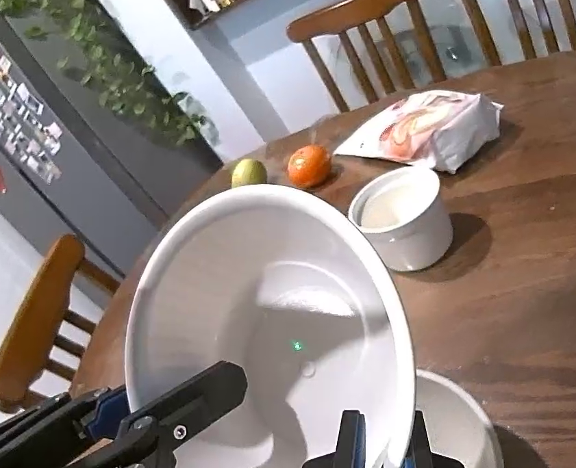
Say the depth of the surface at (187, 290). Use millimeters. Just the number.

165

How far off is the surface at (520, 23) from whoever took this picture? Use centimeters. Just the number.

87.9

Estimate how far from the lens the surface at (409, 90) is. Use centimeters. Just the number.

67.4

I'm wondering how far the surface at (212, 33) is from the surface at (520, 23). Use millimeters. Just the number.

1084

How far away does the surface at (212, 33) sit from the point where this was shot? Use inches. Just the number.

58.8

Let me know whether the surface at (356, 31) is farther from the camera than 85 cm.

yes

